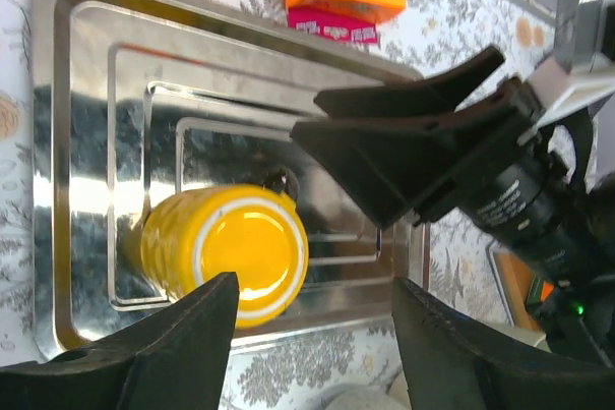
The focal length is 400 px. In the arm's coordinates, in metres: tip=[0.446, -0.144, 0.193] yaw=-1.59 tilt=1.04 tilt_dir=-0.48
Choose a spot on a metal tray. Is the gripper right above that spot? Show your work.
Metal tray: at (168, 91)
Spot straight below the gripper: (221, 267)
Gap right in the image ≈ -0.007 m
Gap up in the image ≈ 0.119 m
Image right, in the arm's axes = (cos(yaw), sin(yaw)) = (cos(-1.59), sin(-1.59)) = (-0.019, -1.000)
Image up, in the arm's axes = (-sin(yaw), cos(yaw)) = (1.000, -0.019)
Move = gap right × image right + gap up × image up = -0.007 × (-0.019, -1.000) + 0.119 × (1.000, -0.019) = (0.119, 0.005) m
Goal = tip + move = (0.446, -0.144) + (0.119, 0.005) = (0.565, -0.139) m
Length of the move = √(0.119² + 0.005²) = 0.119 m
Lined up (within 0.02 m)? 0.119 ≥ 0.02, so no
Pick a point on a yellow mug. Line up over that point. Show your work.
Yellow mug: at (242, 228)
Spot straight below the gripper: (221, 267)
Gap right in the image ≈ 0.012 m
Gap up in the image ≈ 0.022 m
Image right, in the arm's axes = (cos(yaw), sin(yaw)) = (cos(-1.59), sin(-1.59)) = (-0.019, -1.000)
Image up, in the arm's axes = (-sin(yaw), cos(yaw)) = (1.000, -0.019)
Move = gap right × image right + gap up × image up = 0.012 × (-0.019, -1.000) + 0.022 × (1.000, -0.019) = (0.022, -0.012) m
Goal = tip + move = (0.446, -0.144) + (0.022, -0.012) = (0.468, -0.156) m
Length of the move = √(0.022² + (-0.012)²) = 0.025 m
Lined up before moving (within 0.02 m)? 0.025 ≥ 0.02, so no
